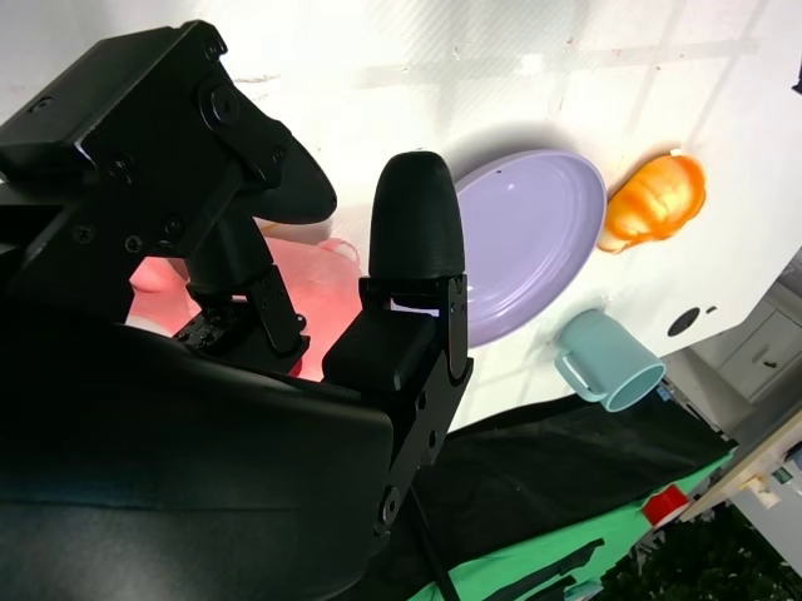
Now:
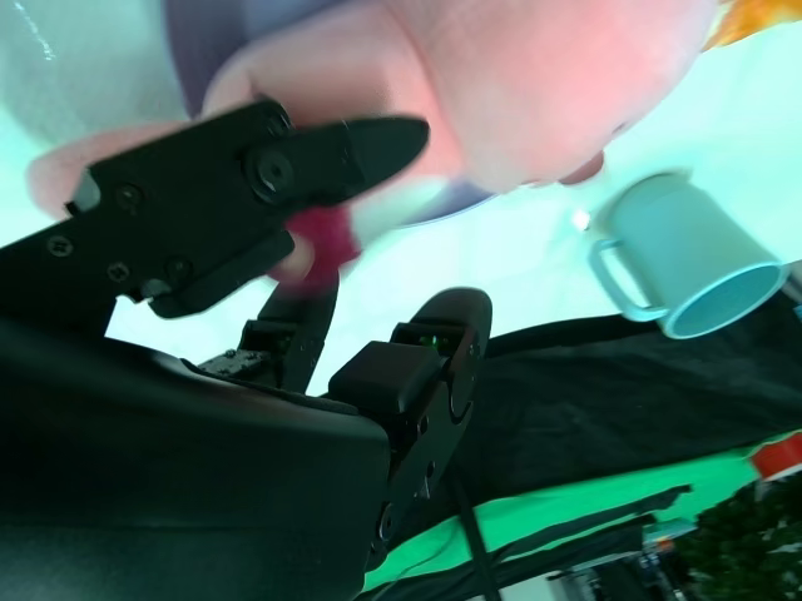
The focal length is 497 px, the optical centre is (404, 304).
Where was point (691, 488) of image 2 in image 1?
[603, 541]
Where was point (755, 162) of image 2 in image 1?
[635, 302]
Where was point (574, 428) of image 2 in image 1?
[517, 496]
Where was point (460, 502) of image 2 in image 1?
[436, 570]
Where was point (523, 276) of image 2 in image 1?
[505, 375]
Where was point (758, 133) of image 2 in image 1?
[637, 287]
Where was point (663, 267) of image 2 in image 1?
[600, 367]
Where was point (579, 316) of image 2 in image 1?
[532, 402]
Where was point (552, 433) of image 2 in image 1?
[501, 502]
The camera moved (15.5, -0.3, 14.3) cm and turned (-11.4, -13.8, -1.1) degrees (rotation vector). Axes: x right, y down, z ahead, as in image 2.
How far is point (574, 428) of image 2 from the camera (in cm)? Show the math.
Match in image 1: (517, 496)
Lens distortion: small
With the camera's turn undone = (517, 496) rotated by (11.4, 13.8, 1.1) degrees = (639, 403)
Disparity in x = 639 - 574 = 65 px
Pixels from centre = 639 - 404 = 235 px
Depth = (focal length * move right - pixels from centre * move ahead) / disparity = (497 * 15.5 - 235 * 14.3) / 65 = (7703.5 - 3360.5) / 65 = 4343 / 65 = 66.8 cm
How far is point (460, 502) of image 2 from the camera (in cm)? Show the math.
Match in image 1: (436, 570)
Lens distortion: small
With the camera's turn undone = (436, 570) rotated by (11.4, 13.8, 1.1) degrees = (549, 463)
Disparity in x = 549 - 460 = 89 px
Pixels from centre = 549 - 404 = 145 px
Depth = (focal length * move right - pixels from centre * move ahead) / disparity = (497 * 15.5 - 145 * 14.3) / 89 = (7703.5 - 2073.5) / 89 = 5630 / 89 = 63.3 cm
